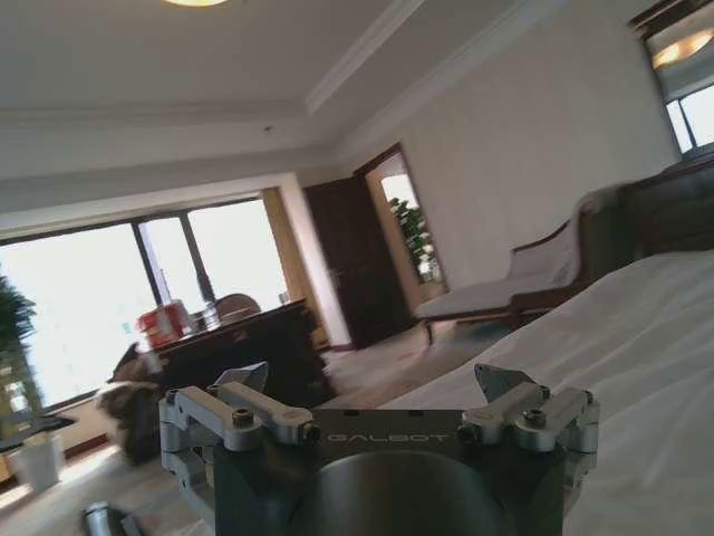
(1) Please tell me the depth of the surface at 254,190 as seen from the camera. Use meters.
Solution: The surface at 254,190 sits about 5.141 m away.
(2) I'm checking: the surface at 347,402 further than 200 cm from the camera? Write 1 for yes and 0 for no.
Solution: 1
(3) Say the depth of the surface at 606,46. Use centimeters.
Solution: The depth is 299.9 cm.
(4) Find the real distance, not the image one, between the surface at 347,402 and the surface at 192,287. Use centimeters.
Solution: My estimate is 256.2 cm.
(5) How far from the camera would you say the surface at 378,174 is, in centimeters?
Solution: The depth is 511.7 cm.
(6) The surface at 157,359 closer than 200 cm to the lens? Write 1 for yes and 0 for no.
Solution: 0
